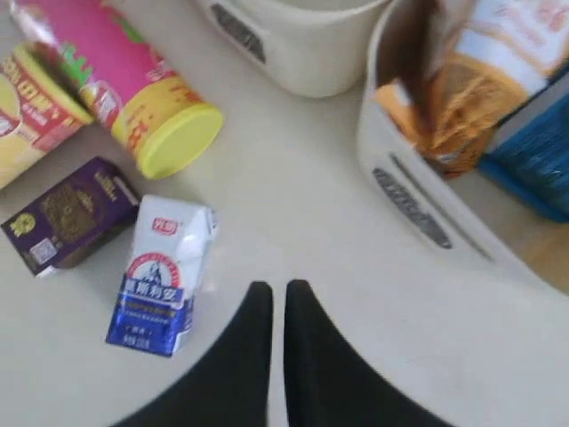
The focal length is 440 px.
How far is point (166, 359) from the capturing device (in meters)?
0.320

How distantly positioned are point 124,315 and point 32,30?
209 mm

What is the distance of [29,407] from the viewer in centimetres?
32.0

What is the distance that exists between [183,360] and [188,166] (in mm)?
145

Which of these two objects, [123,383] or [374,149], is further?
[123,383]

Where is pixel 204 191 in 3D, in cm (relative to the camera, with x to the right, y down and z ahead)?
(-6.1, -0.2, 34.2)

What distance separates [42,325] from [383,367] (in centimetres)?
25.2

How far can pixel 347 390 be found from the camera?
0.069m

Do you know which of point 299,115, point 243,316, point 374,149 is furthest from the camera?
point 299,115

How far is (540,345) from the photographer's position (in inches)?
12.18

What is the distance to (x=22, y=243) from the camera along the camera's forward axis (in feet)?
1.007

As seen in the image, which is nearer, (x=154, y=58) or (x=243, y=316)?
(x=243, y=316)

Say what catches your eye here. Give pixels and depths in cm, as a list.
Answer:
- whitish carton (161, 271): 28.2 cm

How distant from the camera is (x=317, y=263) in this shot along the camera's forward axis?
0.327 meters

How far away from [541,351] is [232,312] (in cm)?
22.0

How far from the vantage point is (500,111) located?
203 millimetres

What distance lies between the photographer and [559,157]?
0.920ft

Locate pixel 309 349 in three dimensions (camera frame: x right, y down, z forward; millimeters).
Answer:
(5, 29, 82)
